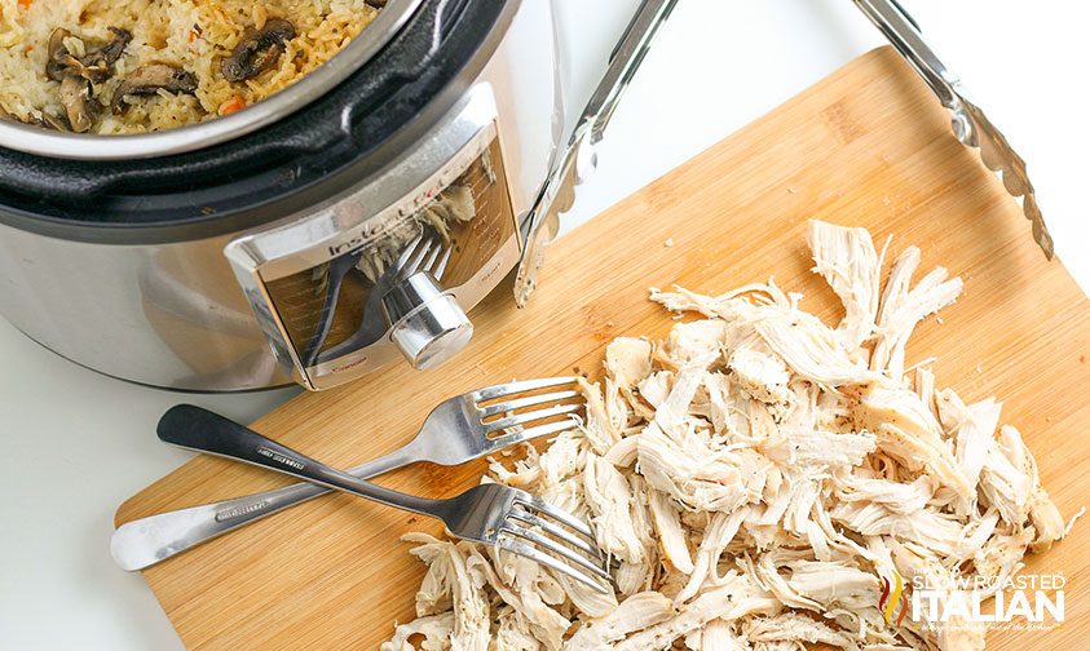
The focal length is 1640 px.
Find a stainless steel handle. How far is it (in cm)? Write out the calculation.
Position in the image: (226, 512)
Endpoints: (110, 543), (415, 442)
Apparent span = √((415 - 110)² + (543 - 442)²) = 321 px
Actual span ≈ 13.3 cm
Distance from the camera = focal length · actual span / apparent span = 1640 · 13.3 / 321 = 68.0 cm
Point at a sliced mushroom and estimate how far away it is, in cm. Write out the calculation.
Position in the image: (153, 83)
Endpoints: (114, 93), (195, 75)
Apparent span = √((195 - 114)² + (93 - 75)²) = 83 px
Actual span ≈ 3.0 cm
Distance from the camera = focal length · actual span / apparent span = 1640 · 3.0 / 83 = 59.3 cm
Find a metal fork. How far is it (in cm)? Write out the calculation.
Position in the image: (432, 443)
Endpoints: (114, 532), (579, 393)
Apparent span = √((579 - 114)² + (532 - 393)²) = 485 px
Actual span ≈ 20.3 cm
Distance from the camera = focal length · actual span / apparent span = 1640 · 20.3 / 485 = 68.6 cm
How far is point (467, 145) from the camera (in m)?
0.57
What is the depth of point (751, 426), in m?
0.67
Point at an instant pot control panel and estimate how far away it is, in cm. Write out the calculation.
Position in the image: (388, 256)
Endpoints: (274, 351), (502, 163)
Apparent span = √((502 - 274)² + (351 - 163)²) = 296 px
Actual span ≈ 10.9 cm
Distance from the camera = focal length · actual span / apparent span = 1640 · 10.9 / 296 = 60.4 cm
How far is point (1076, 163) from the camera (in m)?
0.75
